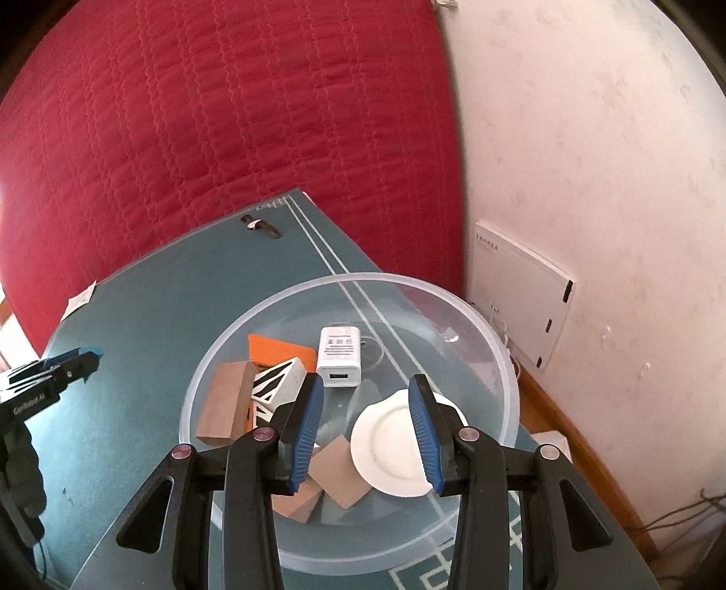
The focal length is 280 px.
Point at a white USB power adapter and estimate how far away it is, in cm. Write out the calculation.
Location: (339, 351)
Endpoints: (317, 356), (360, 356)
Size in pixels = 360 - 317 = 43 px
True size ≈ 2.9 cm
Depth = focal length · true size / size in pixels = 280 · 2.9 / 43 = 18.9 cm
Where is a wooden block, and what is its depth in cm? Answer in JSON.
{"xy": [334, 472], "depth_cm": 13.7}
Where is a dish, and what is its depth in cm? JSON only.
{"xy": [384, 447], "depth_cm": 14.3}
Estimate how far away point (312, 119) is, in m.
0.569
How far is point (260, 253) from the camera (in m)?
0.403
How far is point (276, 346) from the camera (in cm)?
20.7
